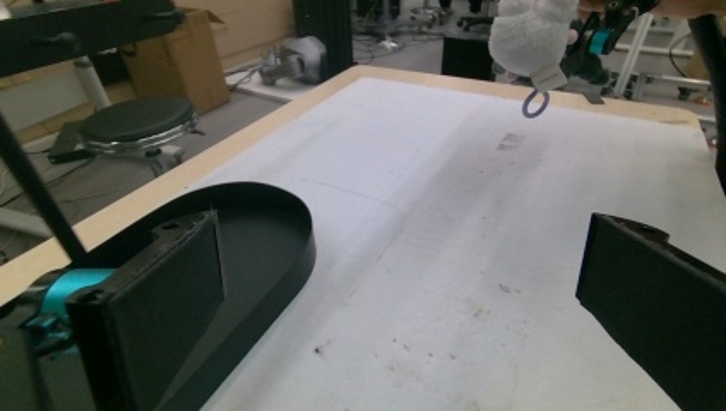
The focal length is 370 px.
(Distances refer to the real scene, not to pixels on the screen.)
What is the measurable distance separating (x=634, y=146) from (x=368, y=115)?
0.339 metres

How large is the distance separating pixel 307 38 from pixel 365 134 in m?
2.055

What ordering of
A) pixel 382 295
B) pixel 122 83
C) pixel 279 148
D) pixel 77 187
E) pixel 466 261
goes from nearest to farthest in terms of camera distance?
pixel 382 295
pixel 466 261
pixel 279 148
pixel 77 187
pixel 122 83

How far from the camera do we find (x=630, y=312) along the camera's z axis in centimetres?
7.8

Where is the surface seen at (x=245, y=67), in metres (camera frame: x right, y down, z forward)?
(-0.900, -1.056, 2.836)

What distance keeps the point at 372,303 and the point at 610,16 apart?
26.9 centimetres

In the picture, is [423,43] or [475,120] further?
[423,43]

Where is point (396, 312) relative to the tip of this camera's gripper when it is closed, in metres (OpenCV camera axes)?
(0.015, 0.071, 0.158)

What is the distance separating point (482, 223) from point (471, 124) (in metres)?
0.211

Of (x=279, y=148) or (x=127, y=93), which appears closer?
(x=279, y=148)

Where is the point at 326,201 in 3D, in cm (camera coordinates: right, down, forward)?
(-3.8, -0.4, 38.3)

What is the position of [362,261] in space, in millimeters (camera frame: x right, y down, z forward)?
(-1, 47, 314)

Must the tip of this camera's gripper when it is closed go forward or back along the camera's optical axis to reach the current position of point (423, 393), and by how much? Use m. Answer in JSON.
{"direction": "forward", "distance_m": 0.111}

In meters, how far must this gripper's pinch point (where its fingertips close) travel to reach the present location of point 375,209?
0.254

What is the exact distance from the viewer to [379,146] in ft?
1.542

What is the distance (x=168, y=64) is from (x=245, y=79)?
644 mm

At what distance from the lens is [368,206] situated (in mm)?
373

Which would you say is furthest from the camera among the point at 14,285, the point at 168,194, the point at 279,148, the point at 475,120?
the point at 475,120

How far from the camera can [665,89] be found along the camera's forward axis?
239.7 centimetres

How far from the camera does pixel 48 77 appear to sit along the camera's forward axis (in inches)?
59.07

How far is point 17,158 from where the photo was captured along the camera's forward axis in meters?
0.219

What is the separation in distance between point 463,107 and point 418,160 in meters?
0.171

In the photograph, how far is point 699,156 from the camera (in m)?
0.422

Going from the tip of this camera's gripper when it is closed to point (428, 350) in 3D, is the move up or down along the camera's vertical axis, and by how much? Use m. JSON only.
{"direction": "down", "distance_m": 0.089}

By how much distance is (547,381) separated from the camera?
22.7 centimetres

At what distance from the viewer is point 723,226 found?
1.079 ft

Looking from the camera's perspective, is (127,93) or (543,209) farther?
(127,93)
